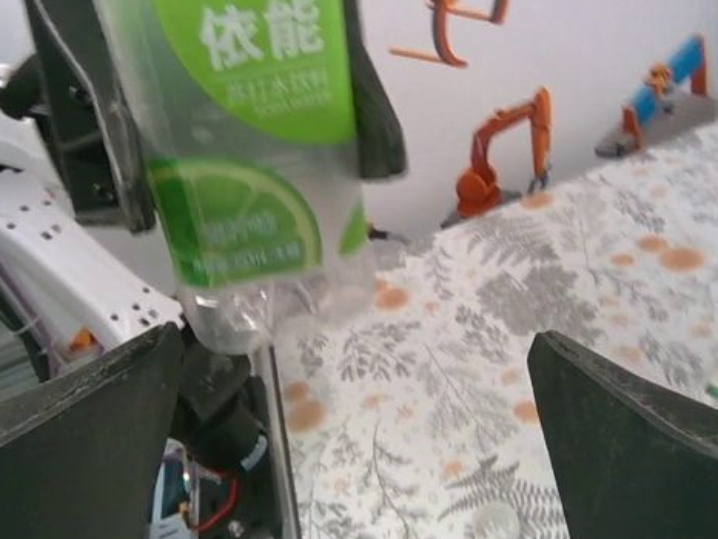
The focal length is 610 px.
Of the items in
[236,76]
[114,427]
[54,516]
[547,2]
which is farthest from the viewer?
[547,2]

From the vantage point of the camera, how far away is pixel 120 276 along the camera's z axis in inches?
19.63

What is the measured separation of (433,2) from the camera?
719 mm

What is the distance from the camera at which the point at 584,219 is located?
71.7 centimetres

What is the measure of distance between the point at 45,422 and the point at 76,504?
0.017 metres

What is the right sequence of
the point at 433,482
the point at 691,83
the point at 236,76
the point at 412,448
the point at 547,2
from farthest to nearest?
the point at 691,83
the point at 547,2
the point at 412,448
the point at 433,482
the point at 236,76

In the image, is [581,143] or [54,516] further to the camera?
[581,143]

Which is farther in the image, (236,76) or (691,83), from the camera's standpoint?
(691,83)

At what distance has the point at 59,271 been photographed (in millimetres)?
468

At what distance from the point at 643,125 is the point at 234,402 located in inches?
27.41

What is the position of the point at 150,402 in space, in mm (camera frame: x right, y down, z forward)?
(-44, 28, 127)

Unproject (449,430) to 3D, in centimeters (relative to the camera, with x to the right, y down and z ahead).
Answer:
(7.8, 13.9, 52.3)

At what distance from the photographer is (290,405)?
24.17 inches

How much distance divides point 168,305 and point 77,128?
0.338m

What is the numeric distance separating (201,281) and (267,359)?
531 millimetres

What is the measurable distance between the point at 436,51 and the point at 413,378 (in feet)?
1.347

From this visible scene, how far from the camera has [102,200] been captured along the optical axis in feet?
0.612

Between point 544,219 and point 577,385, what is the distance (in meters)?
0.657

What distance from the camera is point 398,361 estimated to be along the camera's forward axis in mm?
616

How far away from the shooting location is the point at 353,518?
482mm

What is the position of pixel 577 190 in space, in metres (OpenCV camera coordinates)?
(0.280, -0.102, 0.774)

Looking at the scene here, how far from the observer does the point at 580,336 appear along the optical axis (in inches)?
22.18

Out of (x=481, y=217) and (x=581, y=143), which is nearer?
(x=481, y=217)
